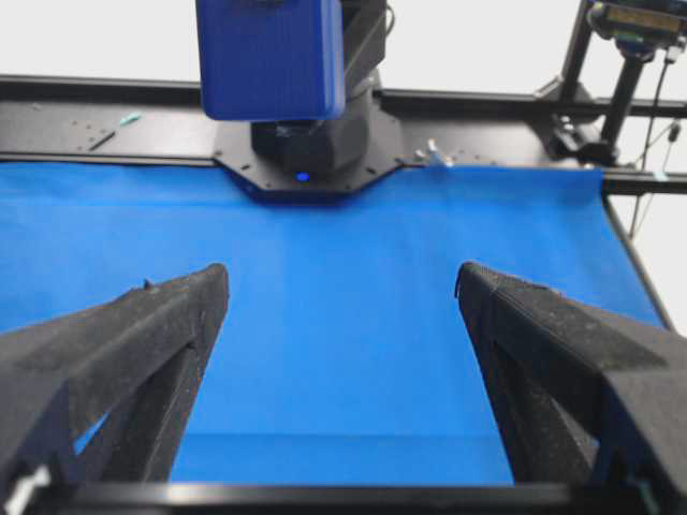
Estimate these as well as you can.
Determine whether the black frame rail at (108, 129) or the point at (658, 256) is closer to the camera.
the point at (658, 256)

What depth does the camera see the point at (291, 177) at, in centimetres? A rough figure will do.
69 centimetres

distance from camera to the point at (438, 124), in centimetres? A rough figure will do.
83 centimetres

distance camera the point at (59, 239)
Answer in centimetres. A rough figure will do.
63 centimetres

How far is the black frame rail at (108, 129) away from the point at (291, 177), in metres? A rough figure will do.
0.25 metres

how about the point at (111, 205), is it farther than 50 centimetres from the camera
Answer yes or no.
yes

